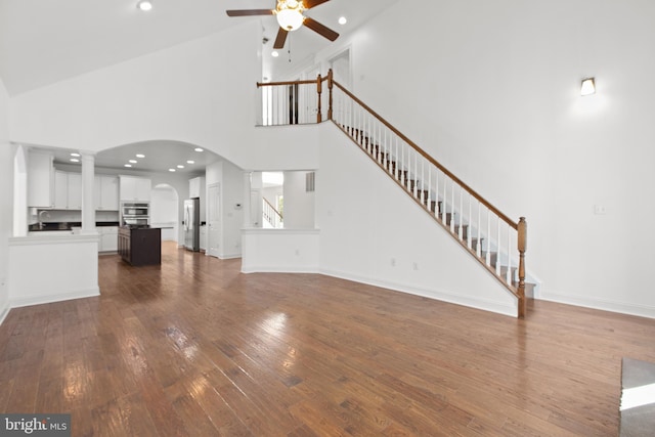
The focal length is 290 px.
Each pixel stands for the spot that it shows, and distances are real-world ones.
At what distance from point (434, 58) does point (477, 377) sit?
17.8ft

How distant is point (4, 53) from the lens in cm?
289

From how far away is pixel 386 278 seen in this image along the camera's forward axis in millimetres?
4973

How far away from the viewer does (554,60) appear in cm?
408

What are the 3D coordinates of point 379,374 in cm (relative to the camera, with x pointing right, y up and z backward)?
(40, -119, -225)

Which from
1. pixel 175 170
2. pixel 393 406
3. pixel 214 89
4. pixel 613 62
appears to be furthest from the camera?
pixel 175 170

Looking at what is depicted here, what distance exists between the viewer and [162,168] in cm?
938

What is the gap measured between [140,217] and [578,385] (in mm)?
10900

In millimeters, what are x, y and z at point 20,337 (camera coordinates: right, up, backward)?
(-3055, -1183, -2924)

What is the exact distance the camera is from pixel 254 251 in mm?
6180

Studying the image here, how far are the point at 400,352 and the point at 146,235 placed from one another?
6901mm

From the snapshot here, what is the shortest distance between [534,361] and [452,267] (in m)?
1.75

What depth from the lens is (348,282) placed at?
207 inches

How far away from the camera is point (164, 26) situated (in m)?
4.25

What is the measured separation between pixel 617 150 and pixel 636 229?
100cm

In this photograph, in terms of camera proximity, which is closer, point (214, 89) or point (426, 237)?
point (426, 237)

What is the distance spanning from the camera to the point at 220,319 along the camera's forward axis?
3408mm

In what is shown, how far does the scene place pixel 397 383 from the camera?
2.13m

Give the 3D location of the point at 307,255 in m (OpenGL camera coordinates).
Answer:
(-0.42, -0.77, -6.14)

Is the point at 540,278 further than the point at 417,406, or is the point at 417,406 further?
the point at 540,278

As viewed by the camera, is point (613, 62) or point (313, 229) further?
point (313, 229)

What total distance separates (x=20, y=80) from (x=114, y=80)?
3.72 ft

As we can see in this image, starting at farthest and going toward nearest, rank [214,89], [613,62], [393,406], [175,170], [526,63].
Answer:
[175,170] > [214,89] > [526,63] > [613,62] > [393,406]
